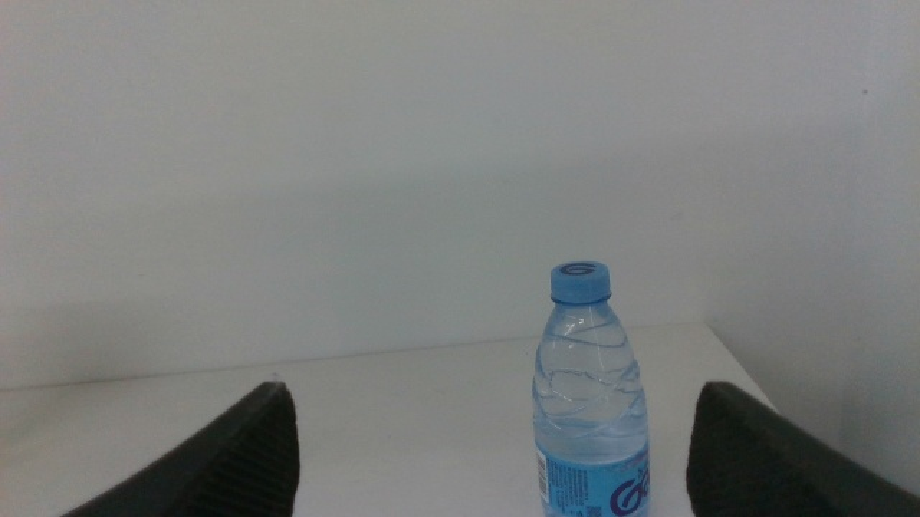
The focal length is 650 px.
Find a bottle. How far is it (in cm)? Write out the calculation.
Position in the image: (590, 395)
Opposite edges: (532, 392), (641, 387)
Apparent size = sqrt((641 - 532)^2 + (392 - 387)^2) = 109 px
Physical size ≈ 6.1 cm
Distance = focal length * physical size / apparent size = 650 * 6.1 / 109 = 36.4 cm
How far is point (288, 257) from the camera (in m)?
0.64
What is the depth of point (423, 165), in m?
0.61
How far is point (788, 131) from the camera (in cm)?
59.4
